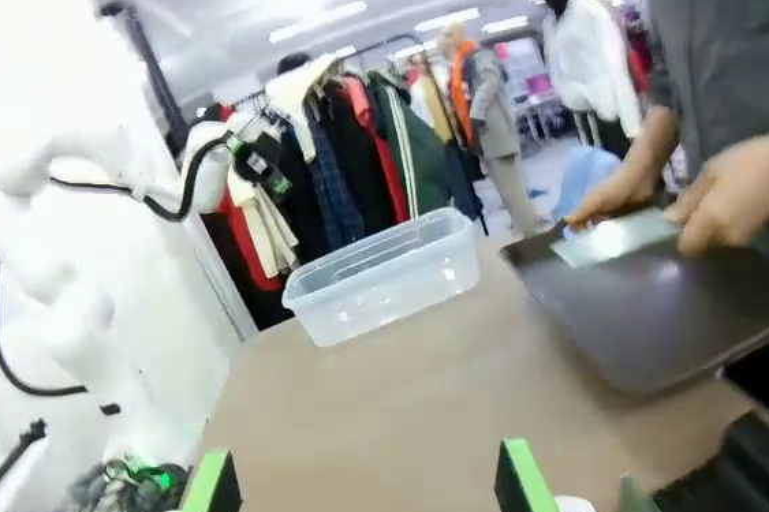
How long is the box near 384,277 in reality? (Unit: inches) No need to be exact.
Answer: 12 inches.
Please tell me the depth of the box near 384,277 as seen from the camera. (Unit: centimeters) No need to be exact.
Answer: 74 centimeters.
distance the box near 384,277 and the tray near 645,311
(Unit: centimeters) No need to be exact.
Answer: 41 centimeters.
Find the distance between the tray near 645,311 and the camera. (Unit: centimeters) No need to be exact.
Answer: 40 centimeters.
